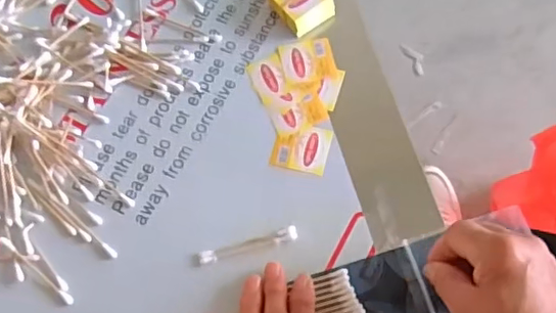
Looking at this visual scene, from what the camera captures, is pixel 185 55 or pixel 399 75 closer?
pixel 185 55

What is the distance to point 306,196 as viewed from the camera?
0.443 meters

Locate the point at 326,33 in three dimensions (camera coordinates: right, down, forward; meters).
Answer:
(0.043, -0.104, 0.503)

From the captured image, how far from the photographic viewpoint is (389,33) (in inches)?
39.99

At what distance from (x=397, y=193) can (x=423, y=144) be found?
0.523 meters

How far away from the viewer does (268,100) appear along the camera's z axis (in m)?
0.480

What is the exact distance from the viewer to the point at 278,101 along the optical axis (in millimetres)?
479

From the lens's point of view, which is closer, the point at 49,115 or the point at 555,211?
the point at 49,115

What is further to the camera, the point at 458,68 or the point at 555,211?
the point at 458,68

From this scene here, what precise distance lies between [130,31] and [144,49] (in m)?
0.023

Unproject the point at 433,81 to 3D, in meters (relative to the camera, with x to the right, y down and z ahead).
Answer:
(0.272, -0.129, 1.000)

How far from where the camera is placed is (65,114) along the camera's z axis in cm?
47.9

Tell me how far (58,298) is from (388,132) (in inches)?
10.90

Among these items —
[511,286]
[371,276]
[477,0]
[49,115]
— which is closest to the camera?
[511,286]

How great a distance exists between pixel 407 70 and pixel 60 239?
0.710m

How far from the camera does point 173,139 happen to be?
0.473 metres

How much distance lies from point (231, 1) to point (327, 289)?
26.7 centimetres

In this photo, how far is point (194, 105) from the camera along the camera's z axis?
0.484 m

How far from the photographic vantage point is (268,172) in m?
0.454

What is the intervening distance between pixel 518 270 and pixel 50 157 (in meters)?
0.347

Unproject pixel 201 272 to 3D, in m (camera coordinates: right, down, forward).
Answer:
(-0.055, 0.086, 0.424)

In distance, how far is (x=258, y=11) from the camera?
0.517 metres

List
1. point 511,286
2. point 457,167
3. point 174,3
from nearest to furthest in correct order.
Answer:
point 511,286, point 174,3, point 457,167
